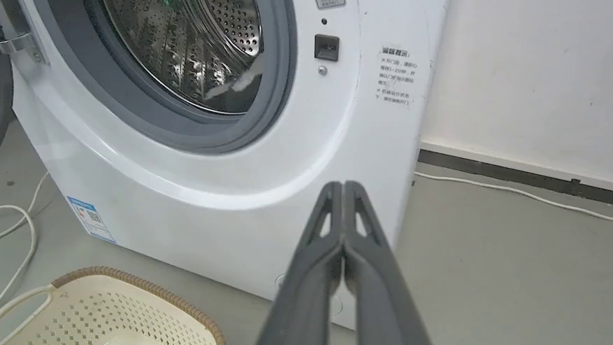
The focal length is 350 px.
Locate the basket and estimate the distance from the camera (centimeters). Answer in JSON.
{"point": [85, 315], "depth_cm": 55.2}

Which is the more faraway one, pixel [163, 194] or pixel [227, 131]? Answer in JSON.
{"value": "pixel [163, 194]"}

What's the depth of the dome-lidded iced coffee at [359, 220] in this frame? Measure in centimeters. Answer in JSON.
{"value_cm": null}

